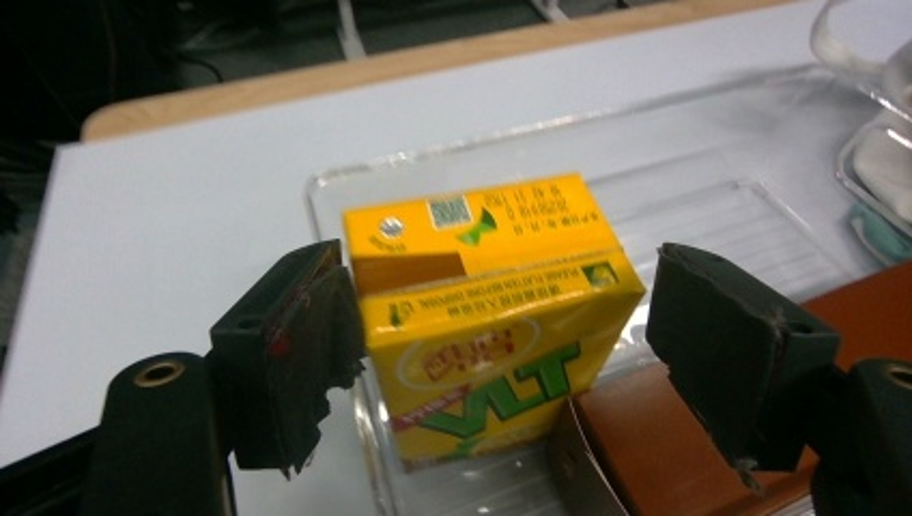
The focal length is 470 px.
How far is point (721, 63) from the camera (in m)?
0.38
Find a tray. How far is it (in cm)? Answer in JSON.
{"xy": [685, 158], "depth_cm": 30.3}
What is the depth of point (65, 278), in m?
0.24
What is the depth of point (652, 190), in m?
0.28
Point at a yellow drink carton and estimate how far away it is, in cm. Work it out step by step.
Position in the image: (502, 289)
Edges: (369, 341), (643, 288)
Size in pixels = √((643 − 369)² + (341 − 288)²) = 279 px
True size ≈ 5.9 cm
Distance = focal length × true size / size in pixels = 470 × 5.9 / 279 = 9.9 cm
